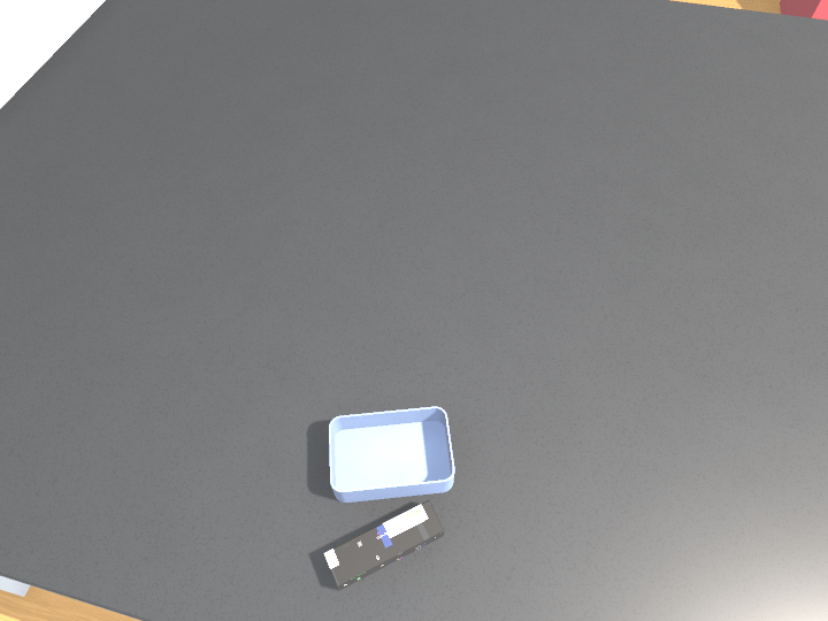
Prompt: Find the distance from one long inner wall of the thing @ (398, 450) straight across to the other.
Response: 7.2 centimetres

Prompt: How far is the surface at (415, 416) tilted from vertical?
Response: 1 degree

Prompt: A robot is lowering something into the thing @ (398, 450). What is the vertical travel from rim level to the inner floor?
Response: 3.0 centimetres

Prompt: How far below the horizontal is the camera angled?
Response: 56 degrees

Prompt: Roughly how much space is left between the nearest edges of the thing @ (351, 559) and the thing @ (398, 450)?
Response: 1.2 centimetres

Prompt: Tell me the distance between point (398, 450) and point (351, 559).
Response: 11.7 centimetres

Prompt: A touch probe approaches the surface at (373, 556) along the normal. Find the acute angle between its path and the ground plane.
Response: 90 degrees

